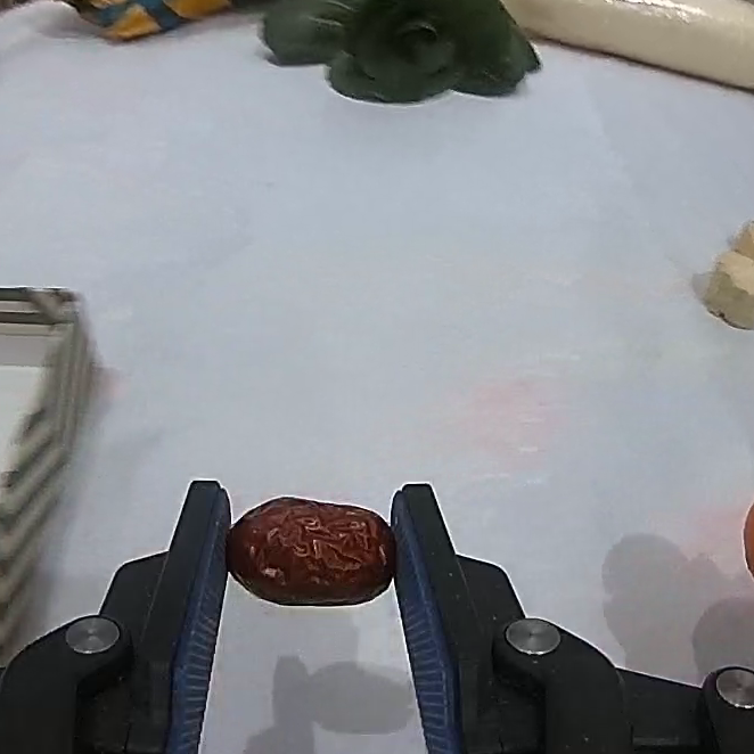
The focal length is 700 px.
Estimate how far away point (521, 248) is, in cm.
29.4
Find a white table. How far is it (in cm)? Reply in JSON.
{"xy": [317, 236], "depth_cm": 29.8}
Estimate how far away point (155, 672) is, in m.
0.08
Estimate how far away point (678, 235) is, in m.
0.31
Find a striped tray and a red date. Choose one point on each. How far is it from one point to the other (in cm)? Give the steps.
Striped tray: at (43, 418), depth ≈ 19.0 cm
Red date: at (311, 551), depth ≈ 11.0 cm
Gap in the image plane ≈ 7.7 cm
Depth gap = 19.0 - 11.0 = 8.0 cm
Distance = √(gap in the image plane² + depth gap²) = √(7.7² + 8.0²) = 11.1 cm
